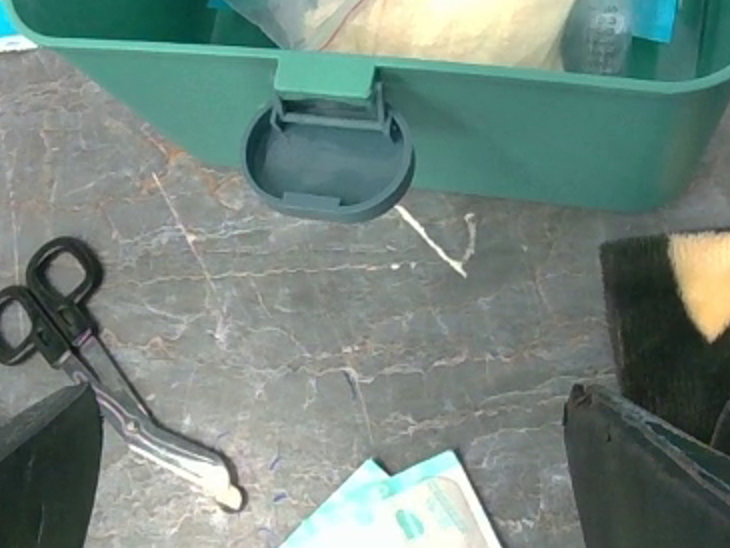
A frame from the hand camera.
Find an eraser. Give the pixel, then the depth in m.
I can't spot any eraser.
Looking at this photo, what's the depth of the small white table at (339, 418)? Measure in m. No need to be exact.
I can't see the small white table here.
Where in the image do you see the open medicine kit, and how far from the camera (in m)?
(497, 143), 0.27 metres
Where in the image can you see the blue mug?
No blue mug in view, so I can't say.
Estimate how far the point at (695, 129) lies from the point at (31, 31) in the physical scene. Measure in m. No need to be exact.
0.19 metres
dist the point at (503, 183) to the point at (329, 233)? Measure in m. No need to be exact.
0.08 metres
